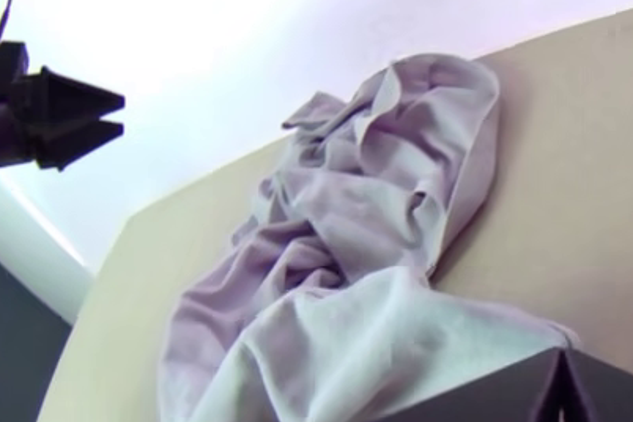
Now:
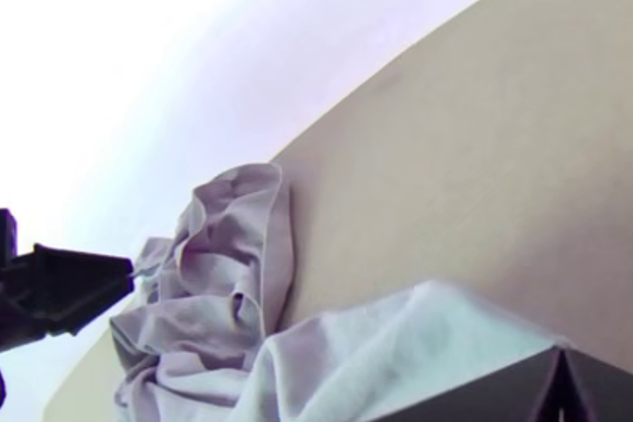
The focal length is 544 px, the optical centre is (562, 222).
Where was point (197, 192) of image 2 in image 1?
[395, 67]
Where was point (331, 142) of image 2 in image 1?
[553, 68]
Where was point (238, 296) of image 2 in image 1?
[420, 194]
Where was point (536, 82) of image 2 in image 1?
out of view
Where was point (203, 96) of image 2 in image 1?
out of view
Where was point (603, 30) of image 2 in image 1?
out of view
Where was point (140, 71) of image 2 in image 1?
out of view
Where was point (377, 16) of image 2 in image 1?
out of view
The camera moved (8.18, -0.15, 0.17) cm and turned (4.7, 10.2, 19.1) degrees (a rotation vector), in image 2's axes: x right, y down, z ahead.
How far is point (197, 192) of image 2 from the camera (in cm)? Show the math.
Match in image 1: (395, 67)
Lens distortion: too large to triangulate
Estimated depth: about 42.8 cm
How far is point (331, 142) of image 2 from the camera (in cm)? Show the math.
Match in image 1: (553, 68)
Lens distortion: too large to triangulate
Estimated depth: about 44.5 cm
